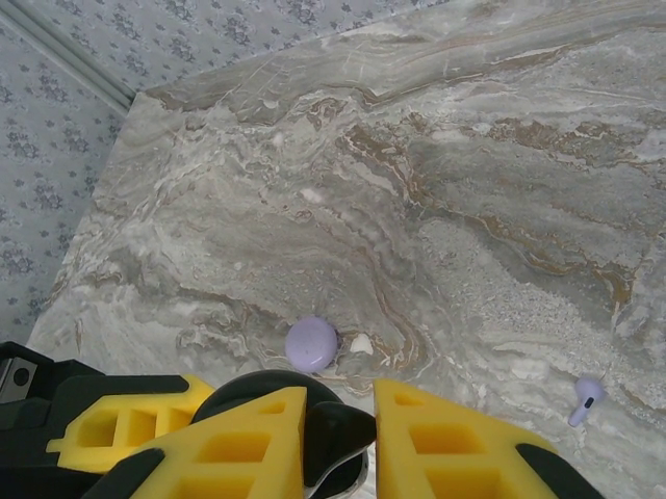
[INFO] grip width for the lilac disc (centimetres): 5
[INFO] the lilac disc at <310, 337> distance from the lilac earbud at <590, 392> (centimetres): 21
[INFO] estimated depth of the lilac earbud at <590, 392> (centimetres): 26
